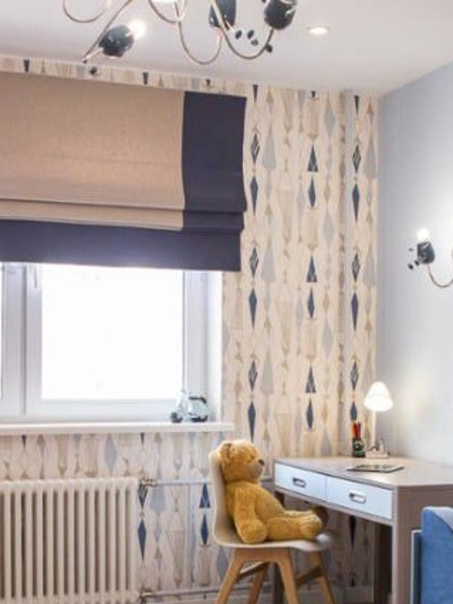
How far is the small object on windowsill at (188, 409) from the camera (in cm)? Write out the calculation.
Opposite edges: (170, 413), (211, 413)
Physical size ≈ 18.9 cm
Apparent size = 211 - 170 = 41 px
Focal length ≈ 990 px
Depth = focal length · physical size / apparent size = 990 · 18.9 / 41 = 456.4 cm
